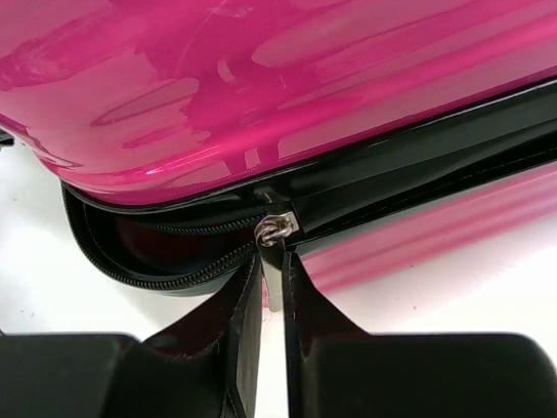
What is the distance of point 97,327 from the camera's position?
0.290m

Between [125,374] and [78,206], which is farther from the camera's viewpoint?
[78,206]

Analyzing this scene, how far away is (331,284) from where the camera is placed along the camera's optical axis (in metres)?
0.238

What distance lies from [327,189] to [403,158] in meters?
0.025

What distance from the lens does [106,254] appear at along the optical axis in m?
0.155

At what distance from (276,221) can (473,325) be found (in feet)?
0.485

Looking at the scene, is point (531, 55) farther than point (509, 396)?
Yes

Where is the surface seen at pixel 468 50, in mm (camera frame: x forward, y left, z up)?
(96, -46, 39)

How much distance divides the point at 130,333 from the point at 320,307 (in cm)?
22.9

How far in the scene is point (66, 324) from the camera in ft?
0.983

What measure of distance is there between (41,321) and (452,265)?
299 millimetres

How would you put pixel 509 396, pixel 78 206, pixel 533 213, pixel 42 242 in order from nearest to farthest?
1. pixel 509 396
2. pixel 78 206
3. pixel 533 213
4. pixel 42 242

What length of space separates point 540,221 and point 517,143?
125 millimetres

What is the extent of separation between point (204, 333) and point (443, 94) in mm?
85

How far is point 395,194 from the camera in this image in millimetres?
137

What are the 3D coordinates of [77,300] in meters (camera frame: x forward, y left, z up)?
(0.305, 0.153, -0.070)

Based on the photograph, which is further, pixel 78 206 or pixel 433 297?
pixel 433 297

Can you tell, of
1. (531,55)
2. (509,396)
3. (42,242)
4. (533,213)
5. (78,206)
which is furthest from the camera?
(42,242)

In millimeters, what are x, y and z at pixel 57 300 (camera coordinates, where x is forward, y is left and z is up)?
(311, 171, -71)

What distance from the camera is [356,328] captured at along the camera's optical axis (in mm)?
79

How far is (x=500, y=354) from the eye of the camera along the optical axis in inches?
1.21

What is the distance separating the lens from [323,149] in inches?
4.51

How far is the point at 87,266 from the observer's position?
1.033 feet
